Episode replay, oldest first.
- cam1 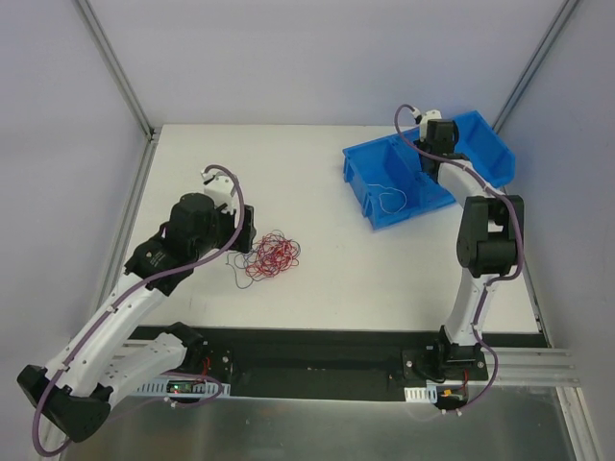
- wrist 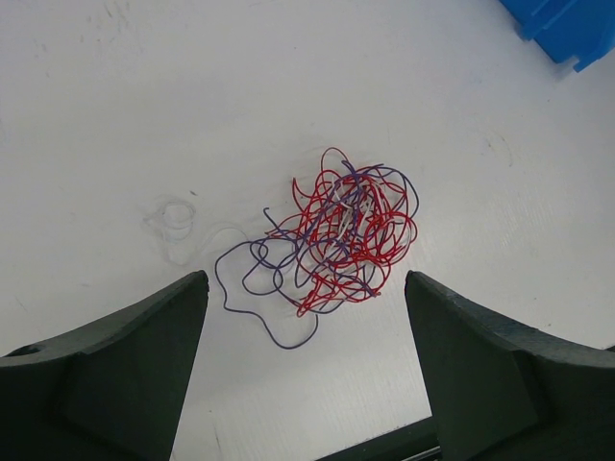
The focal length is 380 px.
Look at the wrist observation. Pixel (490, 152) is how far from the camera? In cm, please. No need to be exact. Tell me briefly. The camera's distance to pixel (490, 152) comes out to 39 centimetres.
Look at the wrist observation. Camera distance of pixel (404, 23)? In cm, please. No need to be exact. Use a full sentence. Seen from the camera, pixel (404, 23) lies at a depth of 40 centimetres.
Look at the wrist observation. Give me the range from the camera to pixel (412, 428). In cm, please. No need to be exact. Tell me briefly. The camera sees pixel (412, 428) at a depth of 35 centimetres.
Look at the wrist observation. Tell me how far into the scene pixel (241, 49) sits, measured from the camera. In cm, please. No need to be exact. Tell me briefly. The range from the camera to pixel (241, 49) is 38 centimetres.
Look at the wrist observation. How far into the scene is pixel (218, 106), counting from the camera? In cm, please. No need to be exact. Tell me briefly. The range from the camera to pixel (218, 106) is 37 centimetres.
